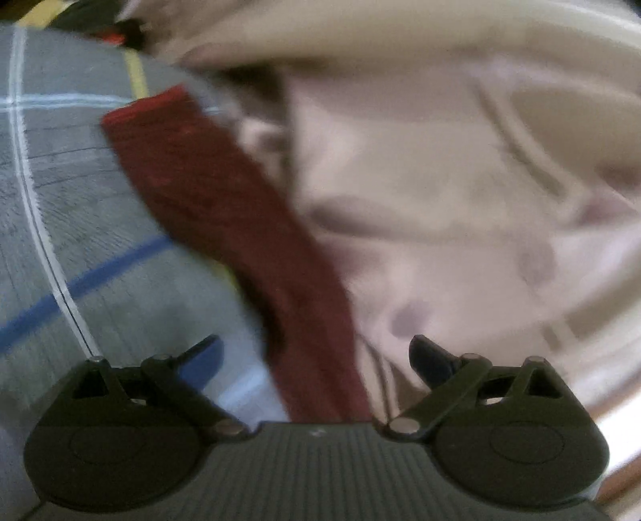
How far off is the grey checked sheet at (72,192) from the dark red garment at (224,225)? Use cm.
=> 10.4 centimeters.
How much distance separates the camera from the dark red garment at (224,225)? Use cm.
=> 19.0 centimeters.
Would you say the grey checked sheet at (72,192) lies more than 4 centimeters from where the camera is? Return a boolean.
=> True
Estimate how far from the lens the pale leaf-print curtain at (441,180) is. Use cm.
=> 25.6 centimeters.
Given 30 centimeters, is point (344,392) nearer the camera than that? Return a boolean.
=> True
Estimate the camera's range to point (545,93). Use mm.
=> 291 millimeters.
